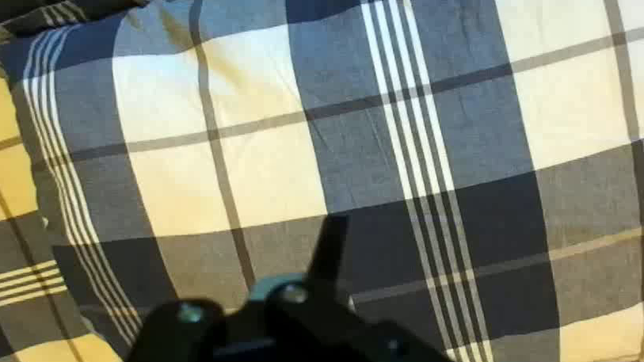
Point [125, 196] is more remote from the camera than point [346, 14] by 7 centimetres.
Point [0, 112] is more remote from the camera than point [317, 235] by 23 centimetres.
The image puts point [389, 88] at a depth of 43 centimetres.
Along the camera's viewing axis, point [352, 267] is 46 centimetres out.
The distance from point [370, 164] to point [0, 112] is 46 centimetres.
The distance between the camera and point [370, 164] comes out to 44 centimetres.
